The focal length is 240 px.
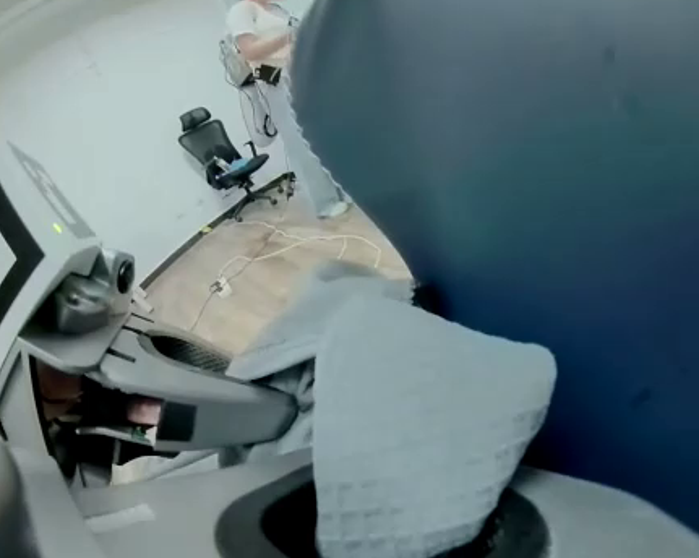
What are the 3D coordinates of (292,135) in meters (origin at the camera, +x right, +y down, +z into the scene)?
(-0.345, -0.844, 1.388)

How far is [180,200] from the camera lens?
2.304m

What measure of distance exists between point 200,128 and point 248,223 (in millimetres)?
1146

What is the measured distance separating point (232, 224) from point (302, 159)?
1266mm

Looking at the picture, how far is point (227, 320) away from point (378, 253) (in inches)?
31.37

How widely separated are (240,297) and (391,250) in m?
0.811

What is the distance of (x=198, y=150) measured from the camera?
2169mm

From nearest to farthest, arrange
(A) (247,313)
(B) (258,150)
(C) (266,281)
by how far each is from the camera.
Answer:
(A) (247,313), (C) (266,281), (B) (258,150)

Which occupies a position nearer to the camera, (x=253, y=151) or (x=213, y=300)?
(x=213, y=300)

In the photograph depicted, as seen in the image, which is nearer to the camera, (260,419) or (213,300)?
(260,419)

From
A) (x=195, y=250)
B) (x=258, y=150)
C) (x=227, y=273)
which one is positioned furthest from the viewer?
(x=258, y=150)

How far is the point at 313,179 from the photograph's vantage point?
1551 mm

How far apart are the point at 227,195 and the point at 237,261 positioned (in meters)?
1.425

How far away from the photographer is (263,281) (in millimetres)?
1312

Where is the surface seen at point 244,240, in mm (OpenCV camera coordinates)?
(-819, -308, 1898)

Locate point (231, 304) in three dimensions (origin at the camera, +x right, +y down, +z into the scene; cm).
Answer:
(-63.0, 11.8, 126.3)

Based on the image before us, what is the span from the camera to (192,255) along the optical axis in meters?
2.208

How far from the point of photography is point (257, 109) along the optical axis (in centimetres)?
140.9

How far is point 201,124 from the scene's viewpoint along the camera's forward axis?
2.178m

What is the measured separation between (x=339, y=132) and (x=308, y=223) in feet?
5.367

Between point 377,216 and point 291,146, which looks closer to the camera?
point 377,216

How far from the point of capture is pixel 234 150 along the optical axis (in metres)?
2.402

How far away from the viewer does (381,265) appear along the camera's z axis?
1.068m
